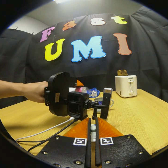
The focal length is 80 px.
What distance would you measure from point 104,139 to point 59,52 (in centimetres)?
89.4

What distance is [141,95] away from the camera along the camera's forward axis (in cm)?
42.6

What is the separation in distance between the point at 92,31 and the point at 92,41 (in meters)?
0.174

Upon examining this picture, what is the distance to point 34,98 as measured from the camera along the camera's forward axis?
7.14 inches

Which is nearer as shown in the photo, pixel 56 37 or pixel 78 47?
pixel 78 47

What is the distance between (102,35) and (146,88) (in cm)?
79.6

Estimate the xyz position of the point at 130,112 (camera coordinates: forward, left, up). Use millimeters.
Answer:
(255, -195, -140)

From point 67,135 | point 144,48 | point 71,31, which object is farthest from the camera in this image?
point 71,31

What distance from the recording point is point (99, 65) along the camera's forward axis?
67.5 centimetres

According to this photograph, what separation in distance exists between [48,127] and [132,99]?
476mm

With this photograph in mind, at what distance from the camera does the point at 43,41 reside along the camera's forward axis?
0.804m

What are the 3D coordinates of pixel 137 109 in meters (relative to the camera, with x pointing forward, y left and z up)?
(0.258, -0.243, -0.133)

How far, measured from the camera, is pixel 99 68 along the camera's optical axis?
68.2 centimetres

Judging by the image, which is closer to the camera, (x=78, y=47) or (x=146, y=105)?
(x=146, y=105)

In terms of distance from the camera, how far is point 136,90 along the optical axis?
0.419 metres

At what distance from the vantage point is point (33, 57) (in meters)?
0.815

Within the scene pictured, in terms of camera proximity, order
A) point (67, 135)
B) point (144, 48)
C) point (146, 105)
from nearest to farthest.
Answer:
point (67, 135), point (146, 105), point (144, 48)

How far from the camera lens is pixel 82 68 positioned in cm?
71.9

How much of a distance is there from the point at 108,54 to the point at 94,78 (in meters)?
0.301

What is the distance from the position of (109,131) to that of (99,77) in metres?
0.639

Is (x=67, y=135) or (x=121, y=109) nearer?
(x=67, y=135)

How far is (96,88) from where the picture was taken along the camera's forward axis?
28.26 inches

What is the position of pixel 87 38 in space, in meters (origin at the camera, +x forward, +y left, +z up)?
(0.681, -0.019, 0.562)
